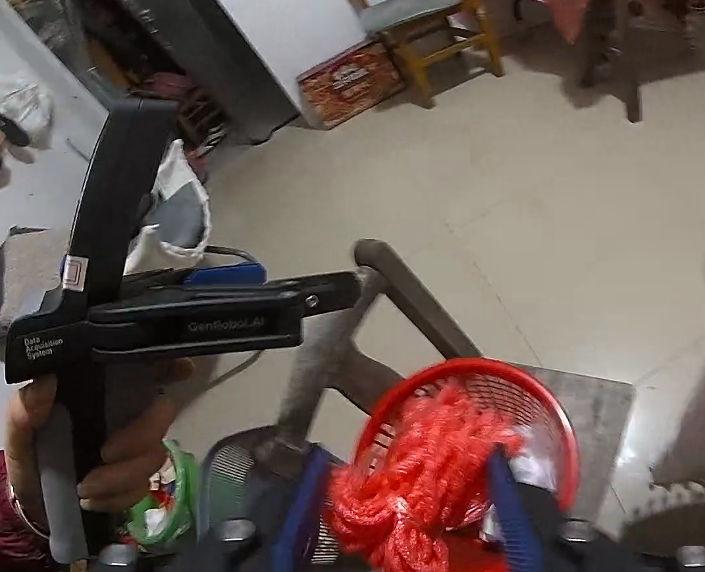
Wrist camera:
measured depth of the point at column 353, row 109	169.2 centimeters
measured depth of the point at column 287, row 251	132.7 centimeters
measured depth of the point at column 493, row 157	113.3 centimeters
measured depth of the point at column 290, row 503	8.4 centimeters
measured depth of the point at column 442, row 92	151.9 centimeters
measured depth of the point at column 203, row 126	250.8 centimeters
